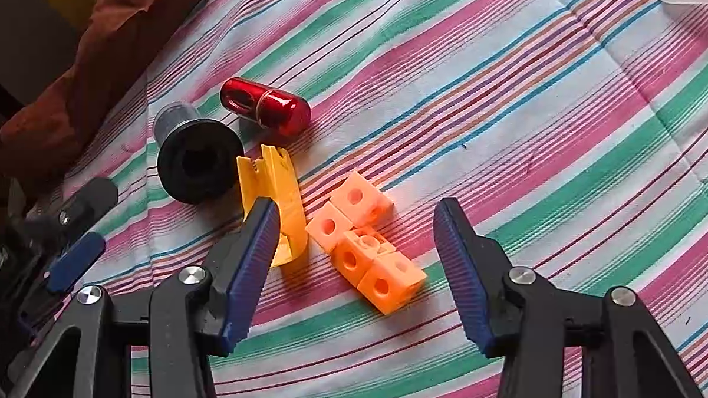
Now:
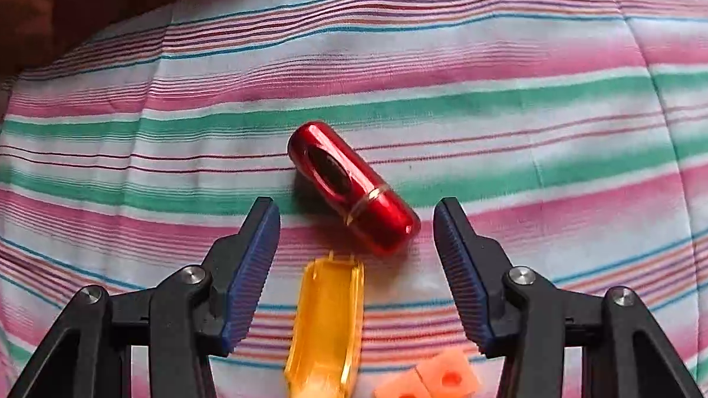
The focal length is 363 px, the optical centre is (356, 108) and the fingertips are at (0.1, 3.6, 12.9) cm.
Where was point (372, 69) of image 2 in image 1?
[264, 36]
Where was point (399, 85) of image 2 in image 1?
[279, 35]
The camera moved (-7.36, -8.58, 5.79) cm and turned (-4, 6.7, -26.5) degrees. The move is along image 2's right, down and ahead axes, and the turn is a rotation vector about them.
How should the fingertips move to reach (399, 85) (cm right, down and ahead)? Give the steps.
In image 1: (279, 35)
Lens distortion: small
With the camera's turn undone = (279, 35) rotated by (4, -6.7, 26.5) degrees = (282, -31)
Parallax in x = 282 - 399 = -117 px
Pixels from centre = 282 - 356 = -74 px
Depth = (focal length * move right - pixels from centre * move ahead) / parallax = (363 * (-7.36) - (-74) * 5.79) / (-117) = (-2671.68 - (-428.46)) / (-117) = -2243.22 / (-117) = 19.2 cm
Right of the camera = (x - centre x) * depth / focal length = (399 - 356) * 19.2 / 363 = 2.3 cm
Down from the camera = (y - centre y) * depth / focal length = (85 - 108) * 19.2 / 363 = -1.2 cm
Offset = (right, down, depth) - fingertips = (2.3, -1.2, 19.2) - (0.1, 3.6, 12.9) = (2.2, -4.8, 6.3) cm
Between the fingers? no
